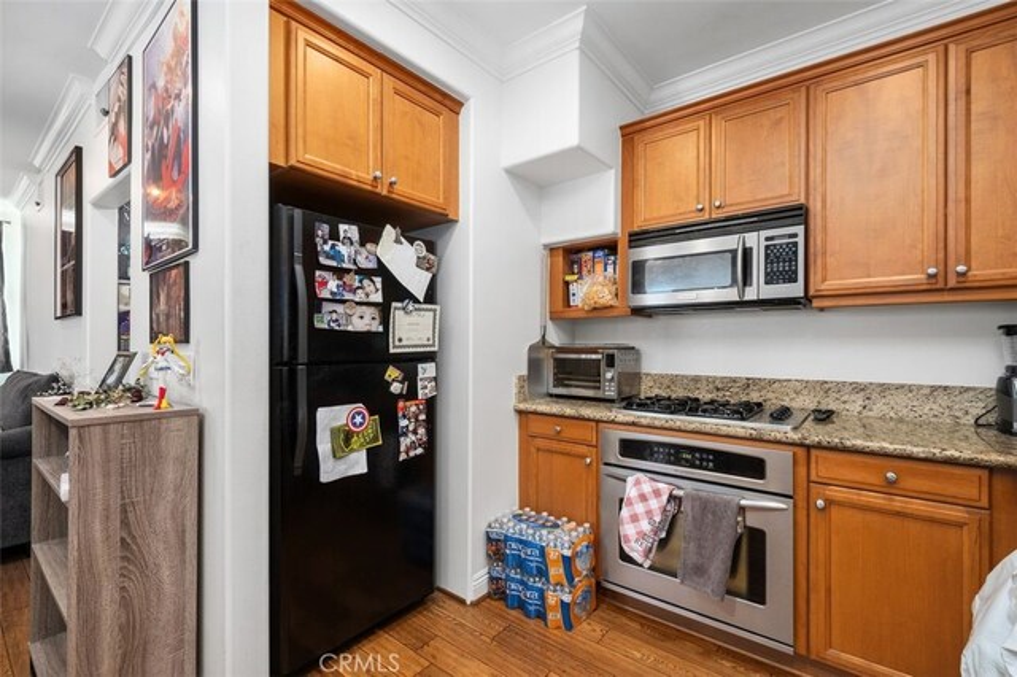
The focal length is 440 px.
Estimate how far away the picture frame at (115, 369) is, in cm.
204.4
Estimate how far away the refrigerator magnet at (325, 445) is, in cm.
164.2
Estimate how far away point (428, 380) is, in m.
2.035
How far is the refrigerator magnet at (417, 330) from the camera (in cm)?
197.2
